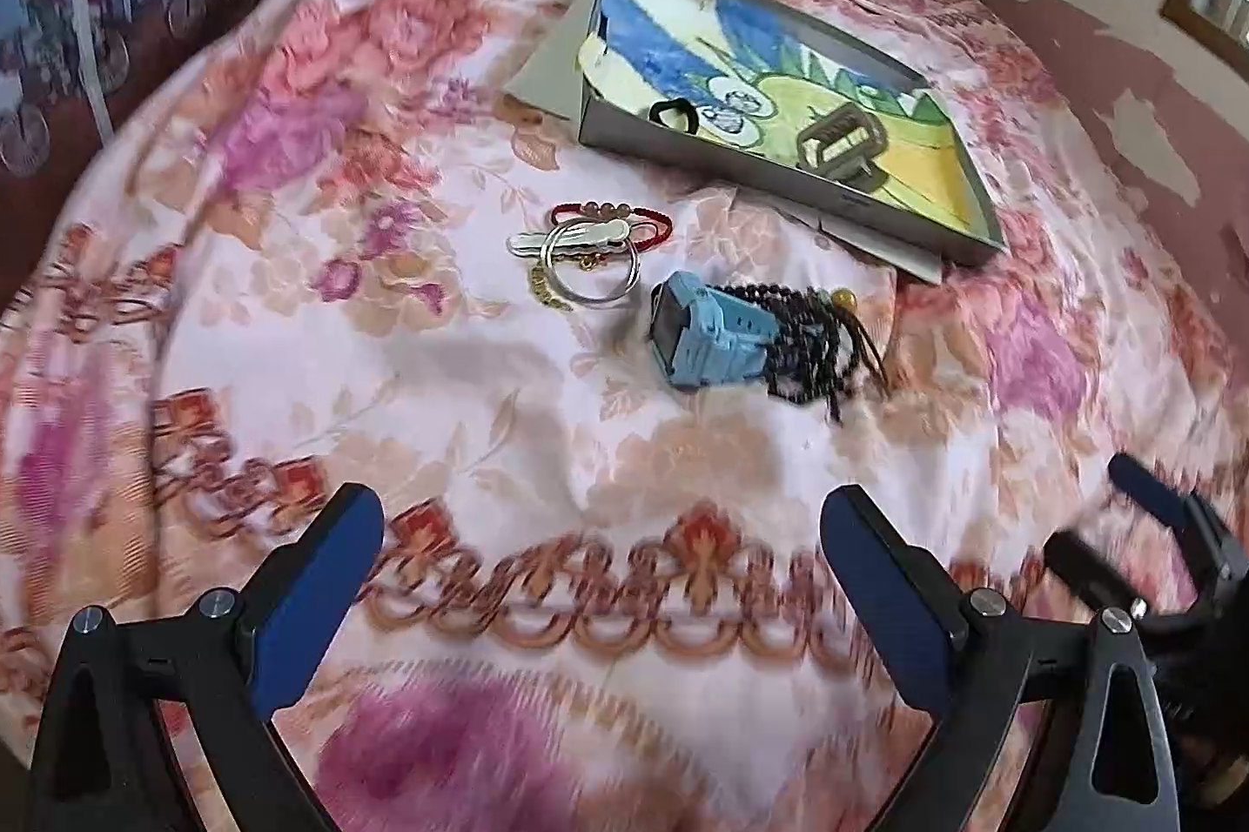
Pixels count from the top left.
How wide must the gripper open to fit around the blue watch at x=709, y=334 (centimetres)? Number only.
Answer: 5.7
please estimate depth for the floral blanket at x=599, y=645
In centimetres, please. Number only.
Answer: 13.5
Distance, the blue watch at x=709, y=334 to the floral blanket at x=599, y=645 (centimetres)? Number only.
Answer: 12.9
